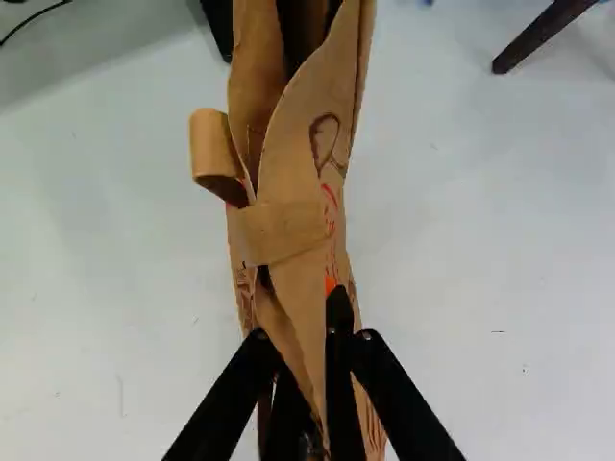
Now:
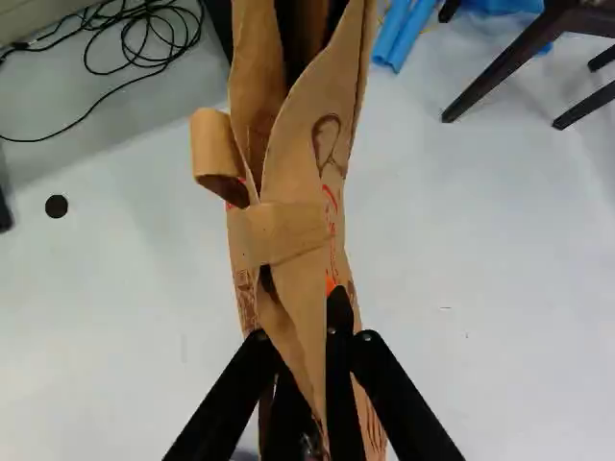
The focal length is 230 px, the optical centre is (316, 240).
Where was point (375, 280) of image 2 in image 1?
[399, 293]
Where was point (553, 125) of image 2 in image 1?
out of view
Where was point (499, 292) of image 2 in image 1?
[563, 307]
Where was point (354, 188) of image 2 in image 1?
[370, 160]
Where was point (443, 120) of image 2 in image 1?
[492, 70]
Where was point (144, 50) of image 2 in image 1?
out of view
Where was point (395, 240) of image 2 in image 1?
[428, 235]
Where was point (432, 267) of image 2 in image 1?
[479, 274]
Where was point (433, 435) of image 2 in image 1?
on the gripper
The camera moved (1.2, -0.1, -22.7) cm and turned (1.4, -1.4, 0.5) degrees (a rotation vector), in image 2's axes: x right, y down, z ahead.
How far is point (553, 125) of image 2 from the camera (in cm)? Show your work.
Match in image 1: out of view, so can't triangulate
Depth by eye ≈ 79.4 cm
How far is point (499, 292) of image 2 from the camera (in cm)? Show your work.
Match in image 1: (563, 307)
Lens distortion: too large to triangulate
Depth by eye ≈ 74.5 cm
